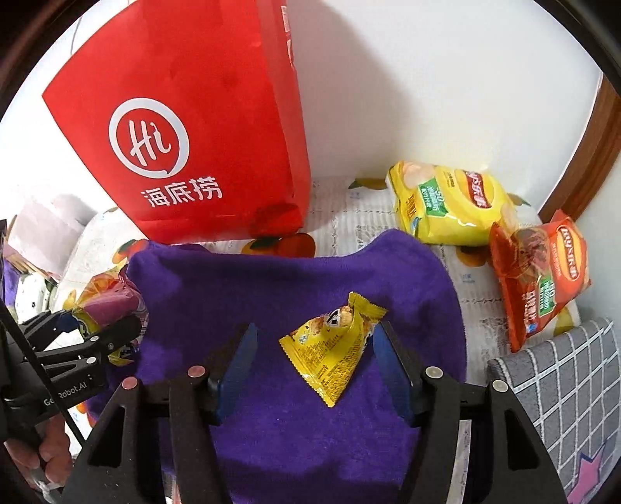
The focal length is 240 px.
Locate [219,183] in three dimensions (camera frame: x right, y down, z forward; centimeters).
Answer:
(-8.2, -6.9, 18.5)

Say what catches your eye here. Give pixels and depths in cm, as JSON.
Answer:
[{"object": "small yellow triangular packet", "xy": [330, 345], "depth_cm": 15.1}]

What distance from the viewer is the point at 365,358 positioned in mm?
183

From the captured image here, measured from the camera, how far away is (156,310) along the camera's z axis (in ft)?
0.71

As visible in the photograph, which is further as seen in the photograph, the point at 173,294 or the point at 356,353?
the point at 173,294

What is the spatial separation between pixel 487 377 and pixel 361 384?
11.9cm

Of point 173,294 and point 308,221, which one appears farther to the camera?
point 308,221

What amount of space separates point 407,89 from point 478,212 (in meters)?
0.16

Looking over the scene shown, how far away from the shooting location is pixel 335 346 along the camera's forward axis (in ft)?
0.49

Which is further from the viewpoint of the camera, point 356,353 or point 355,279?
point 355,279

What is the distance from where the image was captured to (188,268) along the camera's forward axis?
0.719 feet

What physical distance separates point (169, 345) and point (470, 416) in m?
0.25

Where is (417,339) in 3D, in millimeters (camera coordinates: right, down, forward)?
(81, 59, 171)

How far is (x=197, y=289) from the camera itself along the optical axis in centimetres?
22.3

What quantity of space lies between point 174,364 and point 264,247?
0.16m

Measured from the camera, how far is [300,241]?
0.26 meters

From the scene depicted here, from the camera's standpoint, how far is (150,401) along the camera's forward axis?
0.06 m

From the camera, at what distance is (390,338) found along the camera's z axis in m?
0.09
